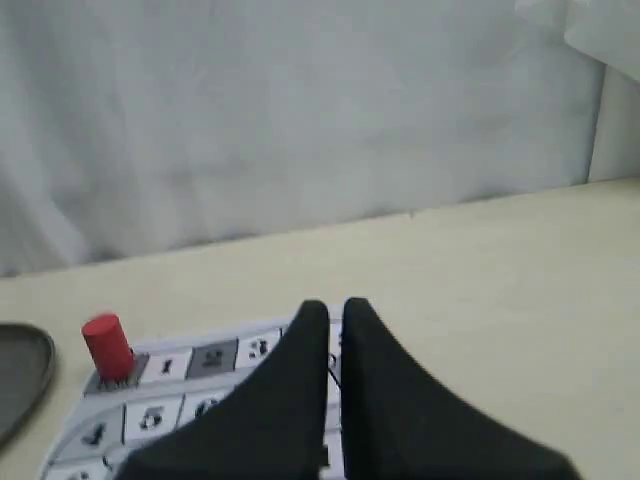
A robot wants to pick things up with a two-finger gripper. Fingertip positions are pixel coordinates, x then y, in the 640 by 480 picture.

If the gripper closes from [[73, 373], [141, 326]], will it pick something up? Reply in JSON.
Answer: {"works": true}

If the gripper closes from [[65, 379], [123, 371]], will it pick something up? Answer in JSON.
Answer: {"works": false, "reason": "misses"}

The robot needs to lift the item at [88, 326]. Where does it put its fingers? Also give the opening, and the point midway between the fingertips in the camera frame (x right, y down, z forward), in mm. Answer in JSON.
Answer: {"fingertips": [[80, 361], [138, 335]], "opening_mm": 55, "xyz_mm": [-206, 126, 489]}

